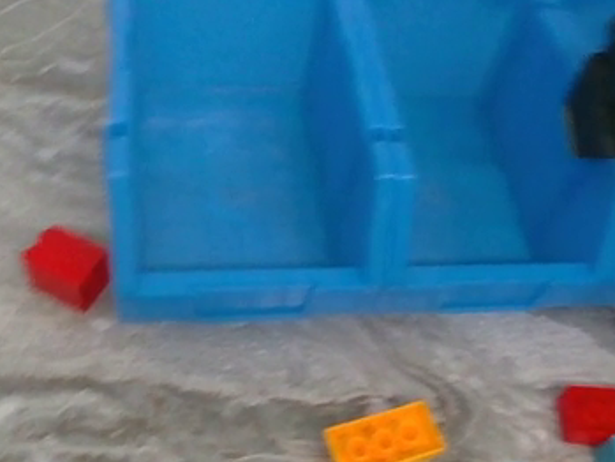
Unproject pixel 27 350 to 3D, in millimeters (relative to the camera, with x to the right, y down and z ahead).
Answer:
(-165, 70, 404)

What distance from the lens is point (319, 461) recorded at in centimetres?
38.9

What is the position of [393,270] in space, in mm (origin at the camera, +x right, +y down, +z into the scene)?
(51, 24, 405)

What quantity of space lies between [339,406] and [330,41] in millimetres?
244

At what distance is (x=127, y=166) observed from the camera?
0.360m

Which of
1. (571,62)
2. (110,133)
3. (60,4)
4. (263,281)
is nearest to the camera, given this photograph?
(110,133)

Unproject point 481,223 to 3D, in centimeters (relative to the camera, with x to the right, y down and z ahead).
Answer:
(13.1, -0.5, 51.8)

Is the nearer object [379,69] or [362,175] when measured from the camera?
[362,175]

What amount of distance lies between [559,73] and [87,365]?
0.363 meters

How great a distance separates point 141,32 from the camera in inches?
19.84

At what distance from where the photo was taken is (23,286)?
0.429 metres

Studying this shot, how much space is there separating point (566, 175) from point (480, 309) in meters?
0.109

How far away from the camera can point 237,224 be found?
482 millimetres

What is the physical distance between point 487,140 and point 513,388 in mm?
222

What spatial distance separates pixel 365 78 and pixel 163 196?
0.163m

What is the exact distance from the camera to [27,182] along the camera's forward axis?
1.571ft

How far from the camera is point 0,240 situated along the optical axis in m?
0.448

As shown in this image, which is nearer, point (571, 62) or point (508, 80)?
point (571, 62)

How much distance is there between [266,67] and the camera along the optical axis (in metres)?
0.553

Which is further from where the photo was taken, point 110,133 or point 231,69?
point 231,69

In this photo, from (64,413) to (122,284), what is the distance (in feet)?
0.271

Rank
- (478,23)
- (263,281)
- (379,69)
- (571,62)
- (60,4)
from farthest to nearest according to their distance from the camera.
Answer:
(60,4), (478,23), (571,62), (379,69), (263,281)

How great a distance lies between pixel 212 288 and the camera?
1.271ft
